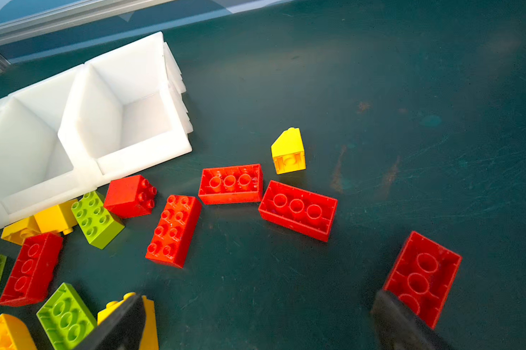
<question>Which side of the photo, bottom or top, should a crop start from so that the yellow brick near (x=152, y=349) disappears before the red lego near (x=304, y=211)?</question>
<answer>bottom</answer>
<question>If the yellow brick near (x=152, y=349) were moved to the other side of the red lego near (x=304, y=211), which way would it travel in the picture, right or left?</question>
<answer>right</answer>
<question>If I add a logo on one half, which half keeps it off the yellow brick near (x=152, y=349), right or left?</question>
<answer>right</answer>
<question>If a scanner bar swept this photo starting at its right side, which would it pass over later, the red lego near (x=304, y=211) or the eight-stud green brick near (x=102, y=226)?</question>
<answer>the eight-stud green brick</answer>
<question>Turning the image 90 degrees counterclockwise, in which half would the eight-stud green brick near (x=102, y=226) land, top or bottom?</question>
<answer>bottom</answer>
